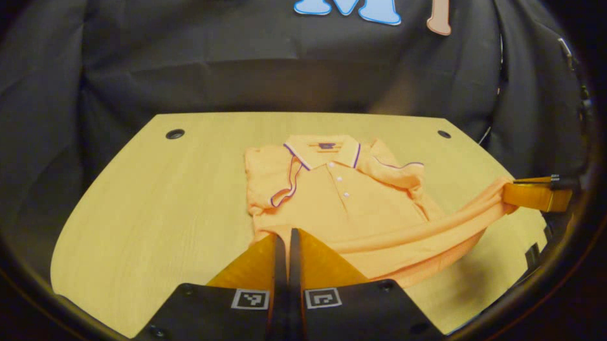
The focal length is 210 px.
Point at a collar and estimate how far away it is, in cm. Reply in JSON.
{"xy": [313, 149], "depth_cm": 45.7}
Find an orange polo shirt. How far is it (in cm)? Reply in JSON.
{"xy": [330, 187], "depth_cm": 35.4}
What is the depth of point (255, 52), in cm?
59.1
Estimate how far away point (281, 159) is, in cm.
42.3
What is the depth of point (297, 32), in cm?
55.1
